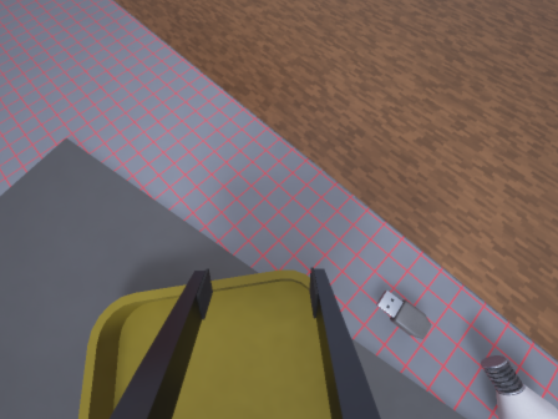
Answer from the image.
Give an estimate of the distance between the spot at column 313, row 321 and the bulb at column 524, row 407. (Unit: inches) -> Roughly 4.4 inches in a straight line.
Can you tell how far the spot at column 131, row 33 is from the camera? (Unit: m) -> Roughly 0.277 metres.
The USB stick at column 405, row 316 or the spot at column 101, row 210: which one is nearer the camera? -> The USB stick at column 405, row 316 is in front.
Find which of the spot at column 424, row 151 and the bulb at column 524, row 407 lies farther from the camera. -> The spot at column 424, row 151 is deeper.
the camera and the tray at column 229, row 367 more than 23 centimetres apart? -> No.
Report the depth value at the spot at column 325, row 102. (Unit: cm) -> Somewhere near 99.4 centimetres.
